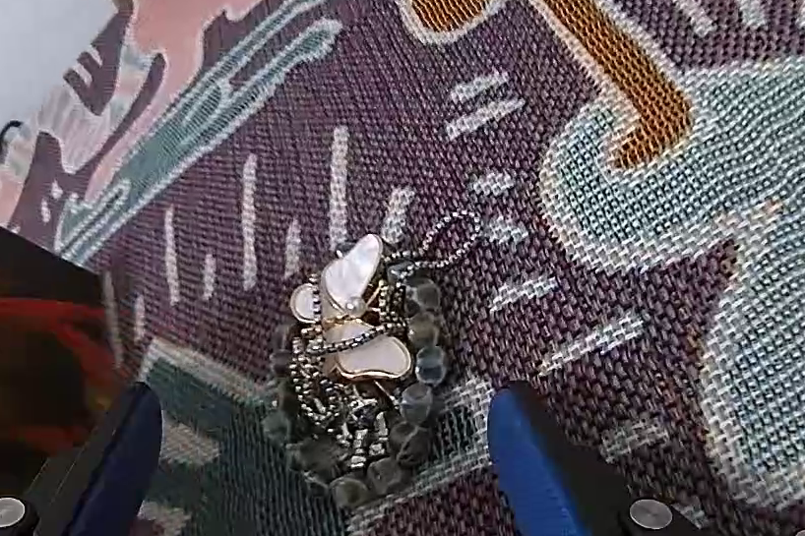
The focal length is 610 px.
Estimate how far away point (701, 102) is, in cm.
12.8
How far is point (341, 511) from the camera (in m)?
0.144
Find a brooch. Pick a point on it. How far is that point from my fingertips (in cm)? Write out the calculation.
Where the fingertips would meet: at (324, 404), depth ≈ 12.9 cm
Brooch: at (360, 366), depth ≈ 14.5 cm
Ahead = object depth - fingertip depth = 14.5 - 12.9 = 1.6 cm
Right of the fingertips ≈ 0.9 cm
Down from the fingertips ≈ -0.5 cm
Distance = sqrt(ahead^2 + right^2 + down^2) = sqrt(1.6^2 + 0.9^2 + (-0.5)^2) = 1.9 cm
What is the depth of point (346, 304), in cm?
15.0
